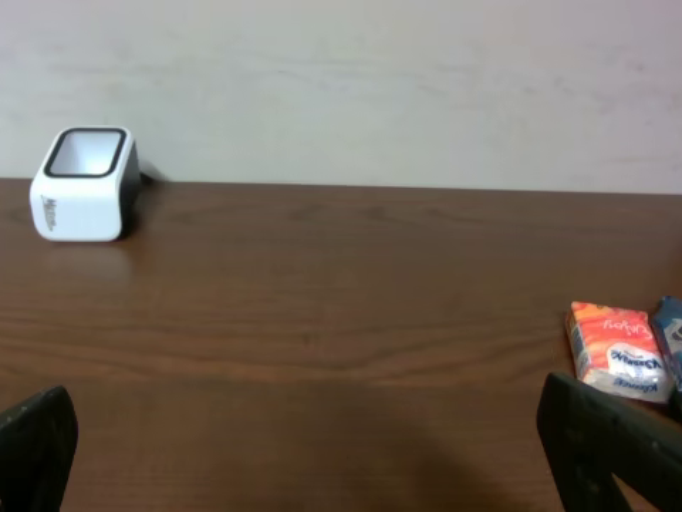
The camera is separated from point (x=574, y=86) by 58 centimetres.
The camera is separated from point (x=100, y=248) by 45 centimetres.
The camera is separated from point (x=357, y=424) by 30 centimetres.
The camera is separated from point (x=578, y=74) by 58 centimetres.
